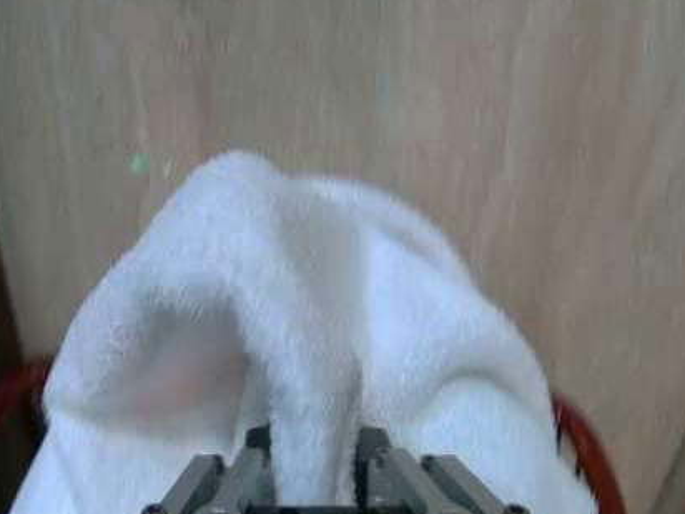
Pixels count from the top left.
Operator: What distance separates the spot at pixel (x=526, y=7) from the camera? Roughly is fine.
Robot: Somewhere near 32 cm.
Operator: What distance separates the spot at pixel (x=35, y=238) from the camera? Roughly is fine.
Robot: Somewhere near 35 cm.
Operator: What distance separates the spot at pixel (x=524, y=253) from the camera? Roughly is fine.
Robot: Somewhere near 38 cm.
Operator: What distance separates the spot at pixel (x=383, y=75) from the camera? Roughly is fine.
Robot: Somewhere near 33 cm.
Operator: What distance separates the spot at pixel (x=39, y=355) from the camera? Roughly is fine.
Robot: Somewhere near 39 cm.
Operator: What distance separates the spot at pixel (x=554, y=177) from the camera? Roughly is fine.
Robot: Somewhere near 36 cm.
